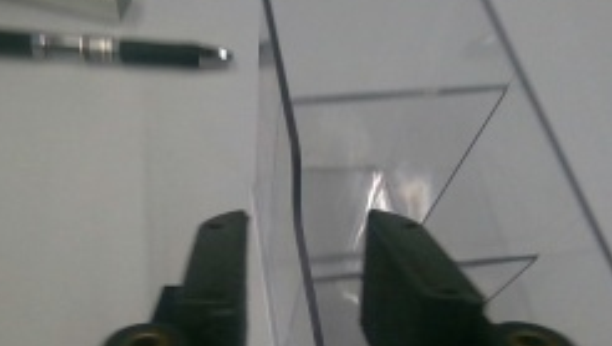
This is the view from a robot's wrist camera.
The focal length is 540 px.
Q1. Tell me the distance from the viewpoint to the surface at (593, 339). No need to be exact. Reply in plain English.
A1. It's 22 cm away.

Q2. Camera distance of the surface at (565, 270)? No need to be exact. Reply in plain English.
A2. Looks like 23 cm.

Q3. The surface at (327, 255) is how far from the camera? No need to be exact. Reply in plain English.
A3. It's 22 cm away.

